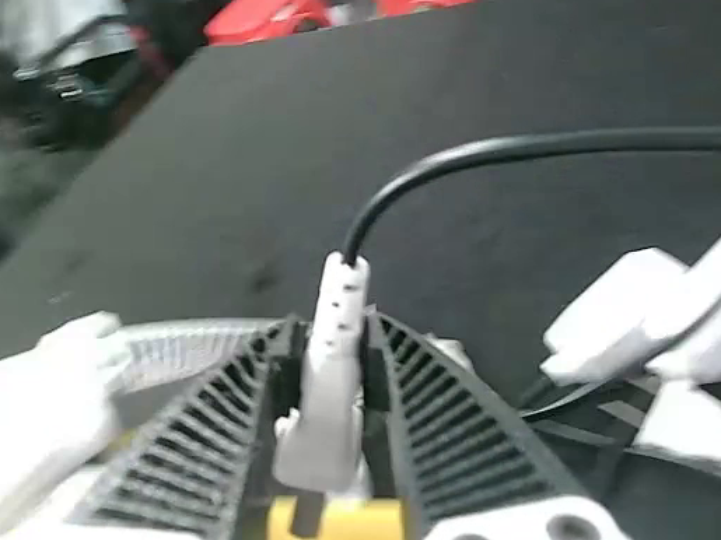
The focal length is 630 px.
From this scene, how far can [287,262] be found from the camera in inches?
15.30

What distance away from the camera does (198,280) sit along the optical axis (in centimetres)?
42.6

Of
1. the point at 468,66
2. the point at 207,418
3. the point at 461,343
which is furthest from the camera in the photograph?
the point at 468,66

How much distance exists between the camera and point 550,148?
0.354 ft

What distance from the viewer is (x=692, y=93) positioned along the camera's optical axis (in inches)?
12.24

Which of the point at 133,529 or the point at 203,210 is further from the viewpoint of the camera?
the point at 203,210

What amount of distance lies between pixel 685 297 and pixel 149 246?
0.386 metres

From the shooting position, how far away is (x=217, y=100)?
24.32 inches

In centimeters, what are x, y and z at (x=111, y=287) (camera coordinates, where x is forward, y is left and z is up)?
(47.7, 18.5, -1.3)

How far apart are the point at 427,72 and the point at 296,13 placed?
1381 millimetres

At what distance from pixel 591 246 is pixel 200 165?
1.178 feet

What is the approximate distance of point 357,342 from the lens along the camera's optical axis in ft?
0.407

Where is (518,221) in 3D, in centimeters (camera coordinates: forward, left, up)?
(31.4, -7.9, 2.4)

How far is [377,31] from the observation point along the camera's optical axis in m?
0.539

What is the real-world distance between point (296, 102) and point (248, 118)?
2.08 inches

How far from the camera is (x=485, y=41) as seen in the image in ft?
1.444

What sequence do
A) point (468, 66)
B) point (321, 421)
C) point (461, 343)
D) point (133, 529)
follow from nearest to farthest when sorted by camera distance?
point (133, 529)
point (321, 421)
point (461, 343)
point (468, 66)

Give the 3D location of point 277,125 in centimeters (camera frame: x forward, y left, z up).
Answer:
(51.6, 6.8, 11.9)

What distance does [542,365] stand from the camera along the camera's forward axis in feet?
0.845

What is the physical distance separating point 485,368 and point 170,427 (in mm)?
192

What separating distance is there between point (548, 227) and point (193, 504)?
250 mm

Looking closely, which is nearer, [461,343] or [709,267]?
[709,267]

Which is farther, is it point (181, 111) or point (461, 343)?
point (181, 111)
